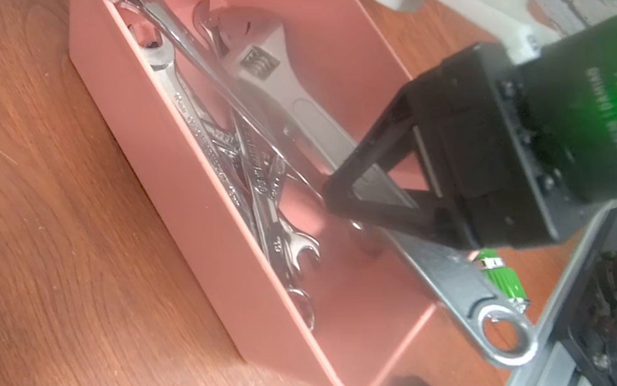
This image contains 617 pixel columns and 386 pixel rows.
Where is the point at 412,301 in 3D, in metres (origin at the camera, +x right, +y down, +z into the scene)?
(0.047, 0.049, 0.236)

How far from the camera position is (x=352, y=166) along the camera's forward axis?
9.22 inches

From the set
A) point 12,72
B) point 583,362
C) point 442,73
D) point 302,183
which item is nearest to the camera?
point 442,73

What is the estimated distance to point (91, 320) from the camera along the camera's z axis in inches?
7.99

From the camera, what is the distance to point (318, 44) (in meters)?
0.292

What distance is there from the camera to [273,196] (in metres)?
0.280

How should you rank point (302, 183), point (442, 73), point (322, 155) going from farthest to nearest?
point (302, 183), point (322, 155), point (442, 73)

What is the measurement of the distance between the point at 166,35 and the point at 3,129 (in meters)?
0.106

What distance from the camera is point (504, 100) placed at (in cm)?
17.2

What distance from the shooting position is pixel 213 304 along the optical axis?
0.789 ft

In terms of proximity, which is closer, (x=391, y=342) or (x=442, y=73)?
(x=442, y=73)

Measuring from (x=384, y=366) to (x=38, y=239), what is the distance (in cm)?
17.1

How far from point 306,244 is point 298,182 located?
0.130 feet

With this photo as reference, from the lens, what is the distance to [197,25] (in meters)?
0.289

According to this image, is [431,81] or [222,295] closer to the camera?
[431,81]

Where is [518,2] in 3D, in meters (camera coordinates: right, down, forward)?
(0.082, -0.074, 0.195)

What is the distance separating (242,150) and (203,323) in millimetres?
102

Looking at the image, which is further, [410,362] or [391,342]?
[410,362]

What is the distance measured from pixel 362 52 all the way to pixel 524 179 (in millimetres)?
141

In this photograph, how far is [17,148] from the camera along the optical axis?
19.9 centimetres

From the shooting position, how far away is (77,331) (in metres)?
0.198

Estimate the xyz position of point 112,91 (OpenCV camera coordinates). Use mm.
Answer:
(-104, -50, 207)

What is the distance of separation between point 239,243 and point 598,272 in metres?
0.408
